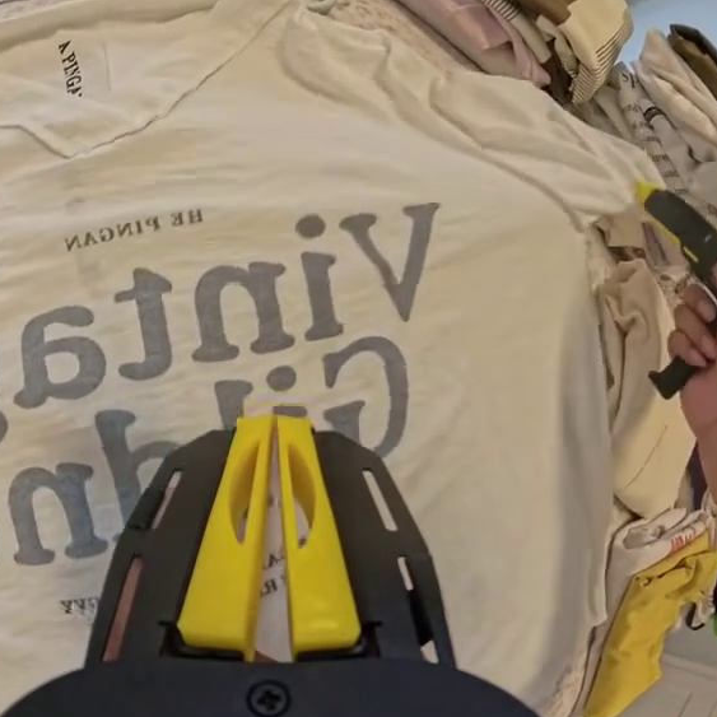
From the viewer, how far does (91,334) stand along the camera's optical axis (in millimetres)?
142

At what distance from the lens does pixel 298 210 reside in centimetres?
21.3

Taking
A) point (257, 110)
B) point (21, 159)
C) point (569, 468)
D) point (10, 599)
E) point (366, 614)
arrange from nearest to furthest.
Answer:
point (366, 614)
point (10, 599)
point (21, 159)
point (257, 110)
point (569, 468)

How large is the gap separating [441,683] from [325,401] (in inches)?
6.33

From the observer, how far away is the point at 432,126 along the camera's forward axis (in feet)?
0.925

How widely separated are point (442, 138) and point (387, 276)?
157 mm

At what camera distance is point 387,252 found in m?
0.240

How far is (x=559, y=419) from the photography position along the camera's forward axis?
300mm

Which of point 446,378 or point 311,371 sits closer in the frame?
point 311,371

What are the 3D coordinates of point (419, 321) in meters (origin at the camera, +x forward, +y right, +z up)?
(0.241, 0.041, 0.025)

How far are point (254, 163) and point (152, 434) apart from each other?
6.76 inches

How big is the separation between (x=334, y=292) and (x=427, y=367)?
0.254ft

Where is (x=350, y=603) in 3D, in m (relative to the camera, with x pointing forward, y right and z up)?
(0.060, 0.000, -0.047)

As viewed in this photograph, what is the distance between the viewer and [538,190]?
37.8 centimetres

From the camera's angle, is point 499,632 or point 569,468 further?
point 569,468

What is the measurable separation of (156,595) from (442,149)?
0.343 m

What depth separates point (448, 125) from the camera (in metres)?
0.289

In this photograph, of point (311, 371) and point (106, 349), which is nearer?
point (106, 349)

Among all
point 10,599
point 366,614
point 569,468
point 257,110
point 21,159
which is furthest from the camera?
point 569,468

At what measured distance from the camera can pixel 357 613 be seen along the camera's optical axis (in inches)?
2.30

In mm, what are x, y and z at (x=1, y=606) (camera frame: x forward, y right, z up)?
(89, -175, -120)

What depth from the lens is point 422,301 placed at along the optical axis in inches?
9.68

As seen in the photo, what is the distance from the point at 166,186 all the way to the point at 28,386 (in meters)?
0.130
